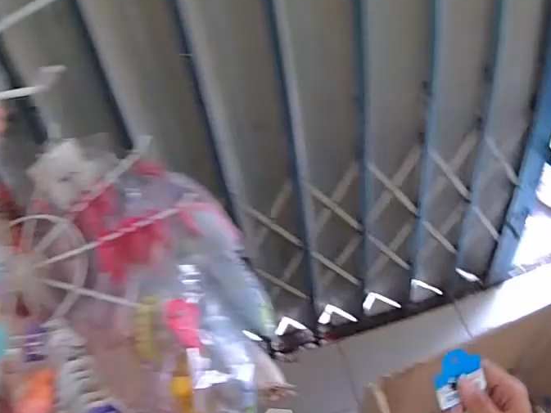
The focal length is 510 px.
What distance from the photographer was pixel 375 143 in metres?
1.022

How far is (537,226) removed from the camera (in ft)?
5.547

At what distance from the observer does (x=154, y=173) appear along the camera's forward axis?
0.547 meters

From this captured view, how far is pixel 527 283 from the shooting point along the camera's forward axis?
1.463 metres

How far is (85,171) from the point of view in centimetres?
57.8

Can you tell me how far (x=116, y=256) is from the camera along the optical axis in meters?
0.469

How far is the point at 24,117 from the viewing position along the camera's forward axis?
795 millimetres

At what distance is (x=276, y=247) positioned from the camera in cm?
117.4

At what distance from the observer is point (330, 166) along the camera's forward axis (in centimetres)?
105.2
